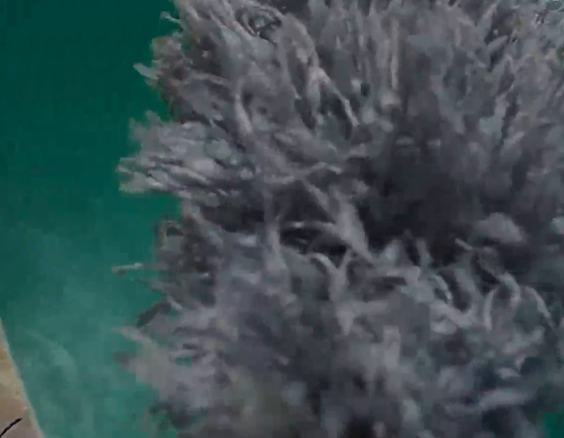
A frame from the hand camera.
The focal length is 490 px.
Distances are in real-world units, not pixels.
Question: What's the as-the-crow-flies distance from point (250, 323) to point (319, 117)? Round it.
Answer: 3 centimeters.

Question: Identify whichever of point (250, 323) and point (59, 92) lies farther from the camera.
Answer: Point (59, 92).

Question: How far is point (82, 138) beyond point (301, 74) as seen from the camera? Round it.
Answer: 28 centimeters.

